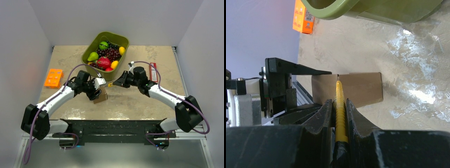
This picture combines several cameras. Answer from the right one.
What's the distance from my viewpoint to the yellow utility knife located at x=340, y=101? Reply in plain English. The range from the camera to the yellow utility knife located at x=340, y=101 is 13.4 cm.
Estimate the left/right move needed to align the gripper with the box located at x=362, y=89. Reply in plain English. For the fingers to line up with the box located at x=362, y=89, the hand should shift 4.2 cm to the right.
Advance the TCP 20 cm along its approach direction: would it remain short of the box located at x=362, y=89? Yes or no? no
